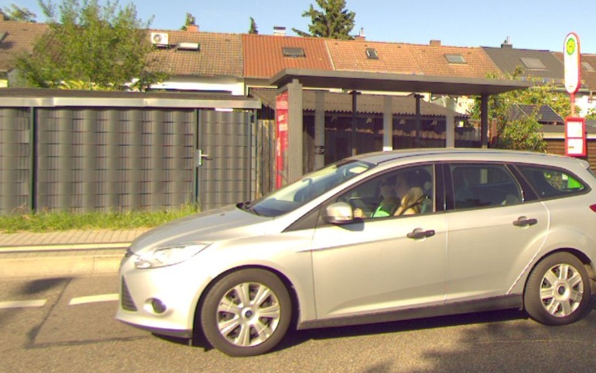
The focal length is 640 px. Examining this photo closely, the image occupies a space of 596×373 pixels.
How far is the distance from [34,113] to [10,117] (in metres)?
0.32

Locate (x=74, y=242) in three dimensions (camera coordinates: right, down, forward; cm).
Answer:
(-259, 63, 836)

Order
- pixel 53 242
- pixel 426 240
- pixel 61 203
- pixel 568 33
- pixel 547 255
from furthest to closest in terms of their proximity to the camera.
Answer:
pixel 568 33, pixel 61 203, pixel 53 242, pixel 547 255, pixel 426 240

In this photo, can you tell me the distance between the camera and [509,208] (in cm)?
512

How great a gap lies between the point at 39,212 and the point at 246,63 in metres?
24.4

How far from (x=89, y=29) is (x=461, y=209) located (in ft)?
68.7

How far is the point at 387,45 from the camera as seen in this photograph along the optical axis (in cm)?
3801

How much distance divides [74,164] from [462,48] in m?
31.6

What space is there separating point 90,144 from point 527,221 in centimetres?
829

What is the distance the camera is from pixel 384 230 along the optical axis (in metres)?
4.93

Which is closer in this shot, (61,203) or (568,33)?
(61,203)

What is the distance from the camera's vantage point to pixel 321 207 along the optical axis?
16.3 ft

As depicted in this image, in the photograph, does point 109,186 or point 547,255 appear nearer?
point 547,255

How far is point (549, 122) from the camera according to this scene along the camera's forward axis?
14664mm

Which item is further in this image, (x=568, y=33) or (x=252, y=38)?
(x=252, y=38)

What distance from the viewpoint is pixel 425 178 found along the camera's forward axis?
17.8ft

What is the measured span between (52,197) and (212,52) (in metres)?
24.7

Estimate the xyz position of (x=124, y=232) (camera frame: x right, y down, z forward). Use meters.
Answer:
(-2.26, 0.57, 9.26)

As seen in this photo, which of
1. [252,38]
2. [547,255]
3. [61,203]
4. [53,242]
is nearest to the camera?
[547,255]

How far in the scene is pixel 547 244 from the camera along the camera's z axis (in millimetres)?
5213

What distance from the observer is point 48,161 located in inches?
446

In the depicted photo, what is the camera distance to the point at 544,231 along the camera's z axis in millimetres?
5240

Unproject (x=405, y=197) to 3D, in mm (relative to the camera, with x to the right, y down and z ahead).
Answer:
(1028, 98, 6064)
